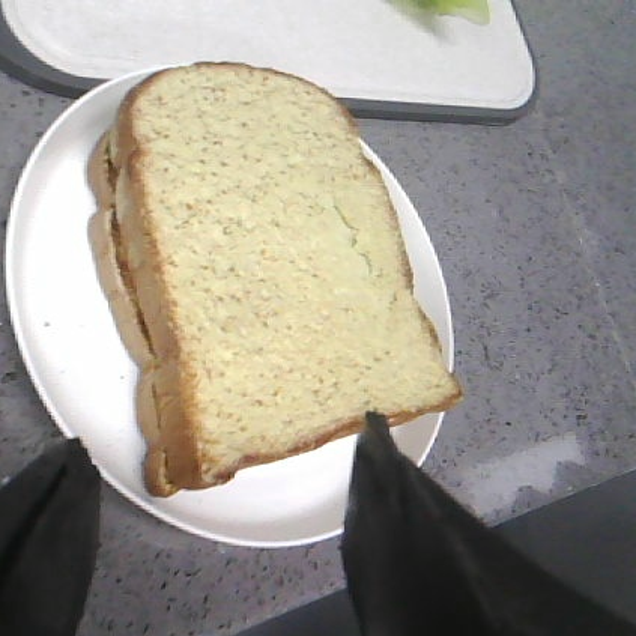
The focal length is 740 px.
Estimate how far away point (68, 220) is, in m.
0.26
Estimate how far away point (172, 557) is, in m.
0.24
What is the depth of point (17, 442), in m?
0.23
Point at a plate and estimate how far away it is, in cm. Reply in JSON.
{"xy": [287, 502], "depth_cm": 26.3}
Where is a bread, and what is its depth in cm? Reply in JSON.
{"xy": [250, 256], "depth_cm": 24.7}
